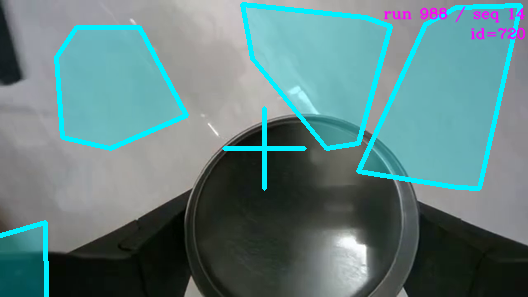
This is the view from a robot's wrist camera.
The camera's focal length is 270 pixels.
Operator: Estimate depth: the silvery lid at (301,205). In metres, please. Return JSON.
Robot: {"value_m": 0.081}
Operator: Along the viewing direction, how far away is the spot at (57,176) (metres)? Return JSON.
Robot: {"value_m": 0.227}
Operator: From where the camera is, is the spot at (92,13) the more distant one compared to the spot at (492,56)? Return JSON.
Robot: {"value": true}
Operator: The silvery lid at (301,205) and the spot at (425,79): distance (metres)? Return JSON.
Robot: {"value_m": 0.170}
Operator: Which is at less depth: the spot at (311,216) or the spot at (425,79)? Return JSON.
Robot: {"value": "spot at (311,216)"}
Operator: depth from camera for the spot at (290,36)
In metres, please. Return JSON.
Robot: {"value_m": 0.203}
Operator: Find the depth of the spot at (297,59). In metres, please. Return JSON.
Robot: {"value_m": 0.203}
